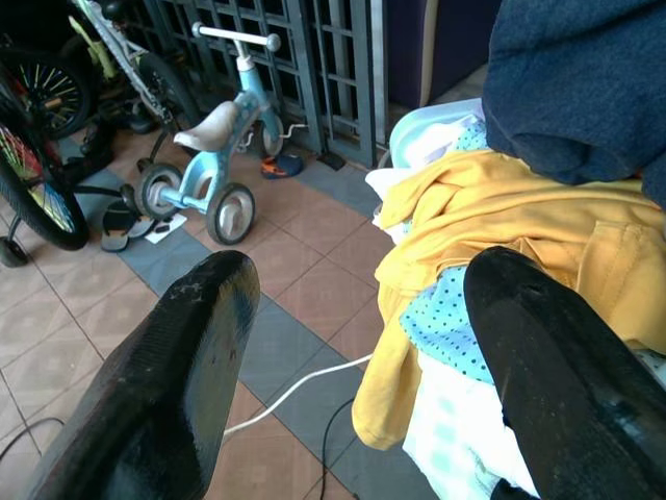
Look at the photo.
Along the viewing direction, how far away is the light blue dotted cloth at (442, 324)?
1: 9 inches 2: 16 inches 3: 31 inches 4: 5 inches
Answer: 1
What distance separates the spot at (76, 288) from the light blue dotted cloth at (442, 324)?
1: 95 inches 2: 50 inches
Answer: 2
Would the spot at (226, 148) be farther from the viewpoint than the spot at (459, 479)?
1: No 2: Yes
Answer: 2
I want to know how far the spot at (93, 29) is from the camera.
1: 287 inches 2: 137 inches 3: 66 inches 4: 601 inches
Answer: 3
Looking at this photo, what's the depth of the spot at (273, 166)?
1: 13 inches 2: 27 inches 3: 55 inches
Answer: 3
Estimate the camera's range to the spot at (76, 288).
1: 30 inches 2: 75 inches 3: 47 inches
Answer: 3
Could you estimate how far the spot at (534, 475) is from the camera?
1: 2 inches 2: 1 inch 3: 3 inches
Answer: 3
